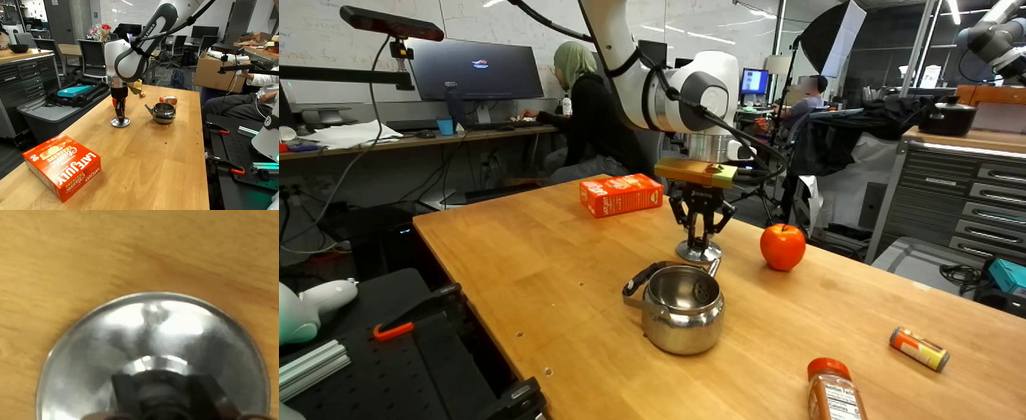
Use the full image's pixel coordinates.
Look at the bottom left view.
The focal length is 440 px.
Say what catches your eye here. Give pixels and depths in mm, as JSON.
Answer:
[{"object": "lid", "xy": [87, 354], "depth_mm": 180}]

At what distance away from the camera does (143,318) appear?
0.588ft

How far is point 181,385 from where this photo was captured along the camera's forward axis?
0.17 meters

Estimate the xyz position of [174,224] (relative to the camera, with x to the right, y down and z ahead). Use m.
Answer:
(0.013, -0.035, 0.181)

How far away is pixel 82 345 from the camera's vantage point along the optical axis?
0.18 m

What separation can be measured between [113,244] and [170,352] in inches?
1.93

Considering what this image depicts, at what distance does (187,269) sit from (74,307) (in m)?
0.05

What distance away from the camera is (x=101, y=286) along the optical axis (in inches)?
7.17

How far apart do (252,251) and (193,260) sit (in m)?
0.02

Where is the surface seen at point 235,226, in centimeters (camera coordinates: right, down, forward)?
(3.7, -3.4, 18.3)

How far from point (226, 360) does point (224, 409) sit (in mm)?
43

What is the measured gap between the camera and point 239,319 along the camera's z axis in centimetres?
19.1

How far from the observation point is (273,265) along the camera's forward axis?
0.617 ft

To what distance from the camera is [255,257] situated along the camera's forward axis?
0.19 m

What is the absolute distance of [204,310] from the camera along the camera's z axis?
18.1 centimetres
